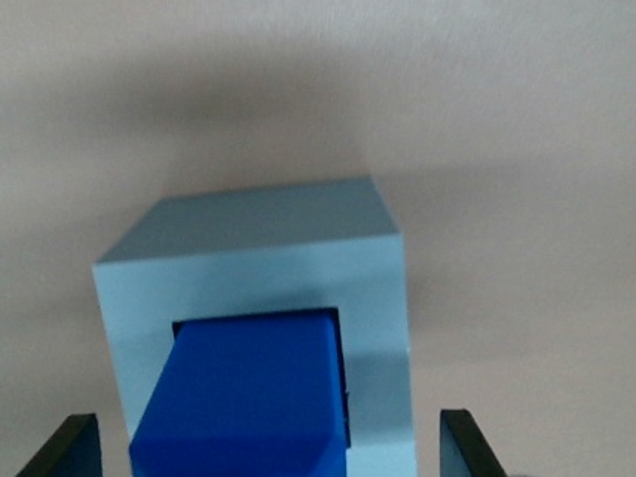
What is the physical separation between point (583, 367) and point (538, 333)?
0.029 meters

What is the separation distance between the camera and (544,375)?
27.0 centimetres

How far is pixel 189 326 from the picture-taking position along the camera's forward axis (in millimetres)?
171

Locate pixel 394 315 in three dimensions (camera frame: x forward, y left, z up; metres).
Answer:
(0.175, -0.023, -0.023)

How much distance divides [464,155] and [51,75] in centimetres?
17.1

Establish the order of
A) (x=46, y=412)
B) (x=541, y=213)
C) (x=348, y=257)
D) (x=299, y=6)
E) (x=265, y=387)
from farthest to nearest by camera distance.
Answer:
(x=46, y=412) → (x=541, y=213) → (x=299, y=6) → (x=348, y=257) → (x=265, y=387)

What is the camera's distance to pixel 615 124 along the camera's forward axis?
0.235 metres

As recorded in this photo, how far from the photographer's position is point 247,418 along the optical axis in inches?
5.04

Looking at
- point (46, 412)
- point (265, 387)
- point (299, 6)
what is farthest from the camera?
point (46, 412)

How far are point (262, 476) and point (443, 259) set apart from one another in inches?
6.14

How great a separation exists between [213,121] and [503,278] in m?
0.143

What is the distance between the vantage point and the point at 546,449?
0.282m

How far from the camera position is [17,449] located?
0.277 metres

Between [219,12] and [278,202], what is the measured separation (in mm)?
79

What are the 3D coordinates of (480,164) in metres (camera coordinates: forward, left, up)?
(0.239, -0.068, 0.031)

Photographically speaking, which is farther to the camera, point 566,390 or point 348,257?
point 566,390

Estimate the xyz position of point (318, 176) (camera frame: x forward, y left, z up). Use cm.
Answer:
(23.9, 0.0, 2.6)

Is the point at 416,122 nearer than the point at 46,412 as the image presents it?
Yes

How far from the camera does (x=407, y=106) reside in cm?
23.1

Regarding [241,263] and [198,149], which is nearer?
[241,263]

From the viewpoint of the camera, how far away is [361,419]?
184 mm

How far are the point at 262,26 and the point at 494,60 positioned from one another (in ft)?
0.306

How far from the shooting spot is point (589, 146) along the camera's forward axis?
23.8 centimetres
